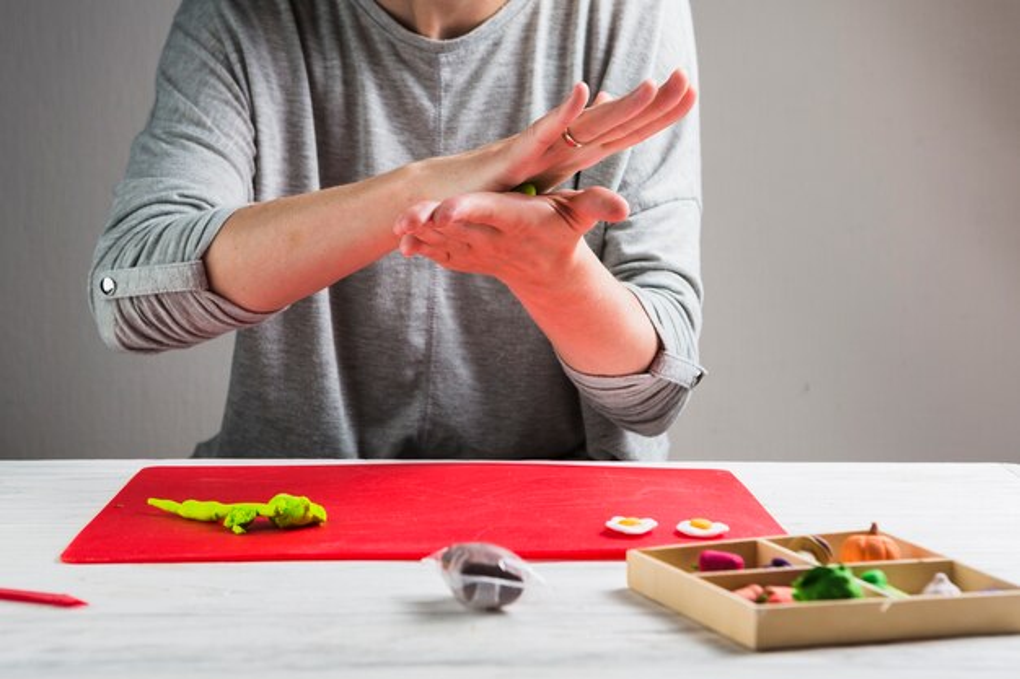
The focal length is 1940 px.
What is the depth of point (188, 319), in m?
1.488
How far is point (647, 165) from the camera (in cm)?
164.4
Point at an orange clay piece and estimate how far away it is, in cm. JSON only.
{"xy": [869, 547], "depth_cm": 110.1}
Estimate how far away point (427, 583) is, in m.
1.109
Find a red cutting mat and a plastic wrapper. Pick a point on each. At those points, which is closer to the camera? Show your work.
Red cutting mat: pixel (417, 512), depth ≈ 126.0 cm
Plastic wrapper: pixel (484, 573), depth ≈ 105.3 cm
Compare the depths: 105.3 < 126.0
Closer: plastic wrapper
